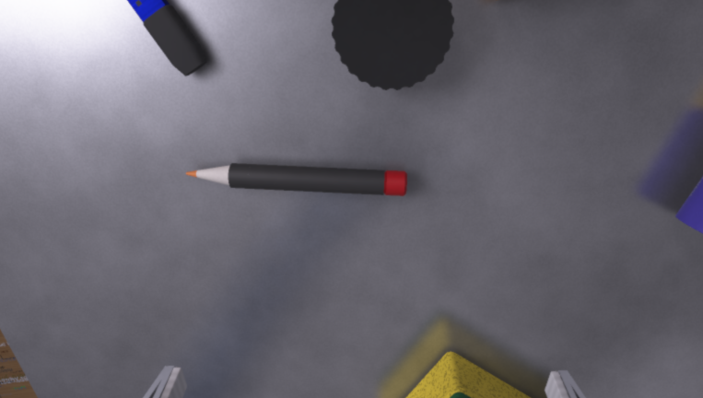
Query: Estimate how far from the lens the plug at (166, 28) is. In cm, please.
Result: about 18.1 centimeters
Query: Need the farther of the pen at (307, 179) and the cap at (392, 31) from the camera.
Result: the pen
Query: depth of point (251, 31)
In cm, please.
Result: about 18.6 centimeters
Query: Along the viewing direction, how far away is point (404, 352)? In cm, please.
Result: about 23.4 centimeters
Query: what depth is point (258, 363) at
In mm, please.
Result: about 243 millimeters
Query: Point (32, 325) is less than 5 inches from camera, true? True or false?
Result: false
